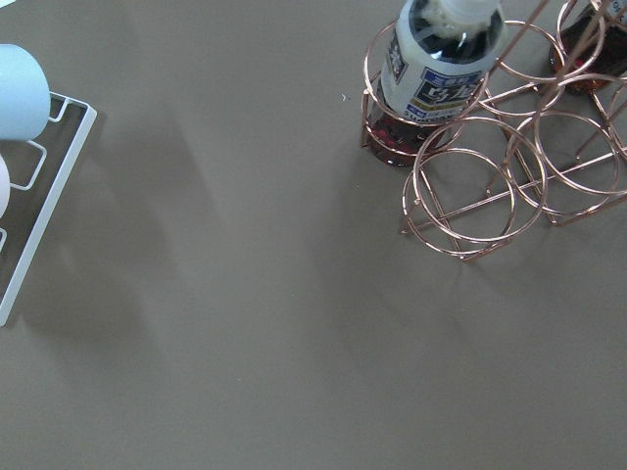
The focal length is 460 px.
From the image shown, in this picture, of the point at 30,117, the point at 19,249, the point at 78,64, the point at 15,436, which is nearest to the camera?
the point at 30,117

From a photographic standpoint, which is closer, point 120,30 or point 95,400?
point 95,400

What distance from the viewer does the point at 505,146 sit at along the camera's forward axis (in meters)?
0.419

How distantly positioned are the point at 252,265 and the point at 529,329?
0.811ft

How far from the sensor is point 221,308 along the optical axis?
0.410 meters

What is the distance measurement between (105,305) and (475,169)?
1.186 feet

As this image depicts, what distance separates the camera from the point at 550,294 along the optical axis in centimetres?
39.2

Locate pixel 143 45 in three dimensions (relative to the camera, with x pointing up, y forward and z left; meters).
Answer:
(0.196, 0.464, 0.174)

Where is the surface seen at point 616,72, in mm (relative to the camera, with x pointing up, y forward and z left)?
(139, 381, -255)

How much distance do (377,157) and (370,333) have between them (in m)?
0.159

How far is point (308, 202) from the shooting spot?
0.422 metres

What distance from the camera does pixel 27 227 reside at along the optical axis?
1.438 feet

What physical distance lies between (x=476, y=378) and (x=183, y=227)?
0.959 feet

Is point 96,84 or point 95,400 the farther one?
point 96,84

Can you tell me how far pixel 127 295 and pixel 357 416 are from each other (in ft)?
0.762

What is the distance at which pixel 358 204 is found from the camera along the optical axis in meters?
0.419

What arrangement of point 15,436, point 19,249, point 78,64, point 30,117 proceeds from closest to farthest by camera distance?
point 30,117
point 15,436
point 19,249
point 78,64

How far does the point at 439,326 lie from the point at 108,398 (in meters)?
0.298

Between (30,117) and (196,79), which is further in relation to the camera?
(196,79)

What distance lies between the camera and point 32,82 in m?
0.344

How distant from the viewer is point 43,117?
0.363 metres

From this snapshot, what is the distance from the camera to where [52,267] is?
43.0 centimetres

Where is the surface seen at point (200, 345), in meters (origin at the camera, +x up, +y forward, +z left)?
(-0.096, 0.406, 0.101)
